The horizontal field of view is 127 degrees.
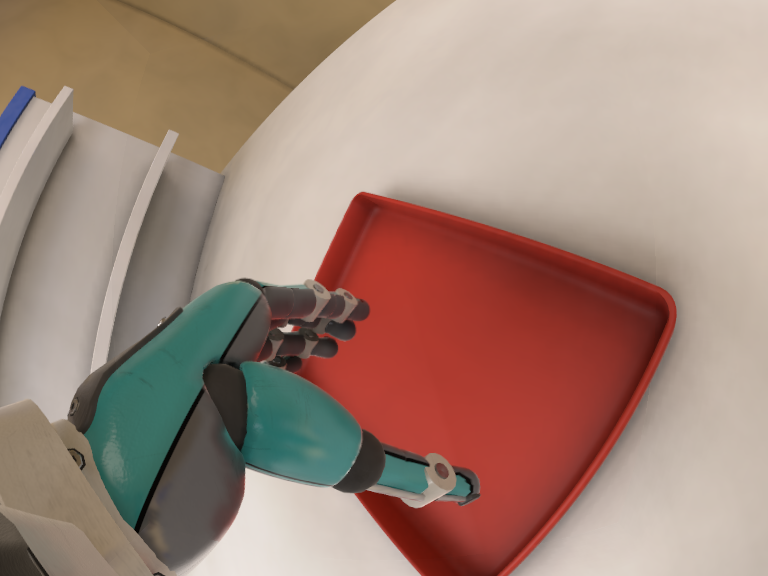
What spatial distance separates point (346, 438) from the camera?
0.197 feet

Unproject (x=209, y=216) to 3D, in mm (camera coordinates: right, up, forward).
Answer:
(-420, 172, 750)

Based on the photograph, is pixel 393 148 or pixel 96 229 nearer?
pixel 393 148

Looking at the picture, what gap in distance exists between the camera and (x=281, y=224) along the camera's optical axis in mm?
403

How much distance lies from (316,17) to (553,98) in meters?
2.006

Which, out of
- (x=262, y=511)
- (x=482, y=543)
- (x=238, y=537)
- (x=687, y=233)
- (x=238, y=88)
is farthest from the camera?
(x=238, y=88)

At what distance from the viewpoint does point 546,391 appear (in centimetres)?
13.6

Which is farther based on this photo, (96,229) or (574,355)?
(96,229)

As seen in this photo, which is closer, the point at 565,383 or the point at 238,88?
the point at 565,383

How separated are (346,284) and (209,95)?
2.005 metres

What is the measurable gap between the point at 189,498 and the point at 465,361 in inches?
5.98

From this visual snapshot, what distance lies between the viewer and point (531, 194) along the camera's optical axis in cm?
17.2

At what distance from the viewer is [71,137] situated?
1.641 ft

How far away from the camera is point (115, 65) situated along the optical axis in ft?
3.902

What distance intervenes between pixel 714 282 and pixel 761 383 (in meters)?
0.046

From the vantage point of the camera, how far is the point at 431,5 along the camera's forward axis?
31.8 centimetres

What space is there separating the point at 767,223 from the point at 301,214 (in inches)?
15.25

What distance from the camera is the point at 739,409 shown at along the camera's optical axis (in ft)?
0.245

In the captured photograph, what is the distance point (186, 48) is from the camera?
59.21 inches

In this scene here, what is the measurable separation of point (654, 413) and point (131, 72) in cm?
223.5

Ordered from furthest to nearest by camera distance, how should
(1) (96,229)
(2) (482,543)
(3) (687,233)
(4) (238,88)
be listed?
(4) (238,88) → (1) (96,229) → (2) (482,543) → (3) (687,233)

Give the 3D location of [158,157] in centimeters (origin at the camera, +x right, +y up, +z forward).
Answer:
(-42.8, 24.7, 52.8)

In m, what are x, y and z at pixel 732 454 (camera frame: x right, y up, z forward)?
(0.130, -0.062, 0.071)
